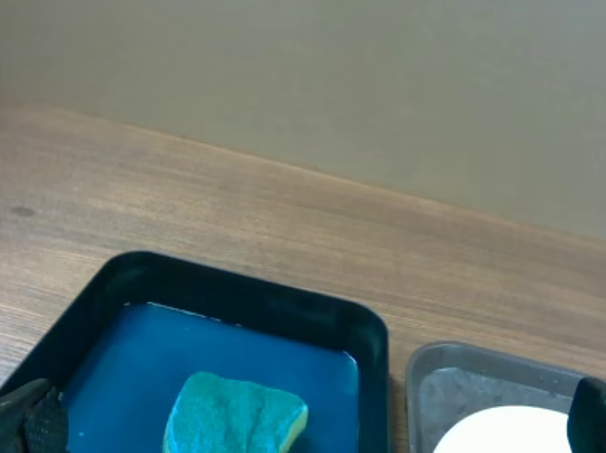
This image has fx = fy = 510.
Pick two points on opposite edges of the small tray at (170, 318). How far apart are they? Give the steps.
Physical size ≈ 20.0 cm
Edge pixels: (10, 378), (388, 380)
Size in pixels = √((388 - 10)² + (380 - 378)²) = 378 px
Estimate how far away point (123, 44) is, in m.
0.570
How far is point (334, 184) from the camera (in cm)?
60.2
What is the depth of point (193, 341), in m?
0.334
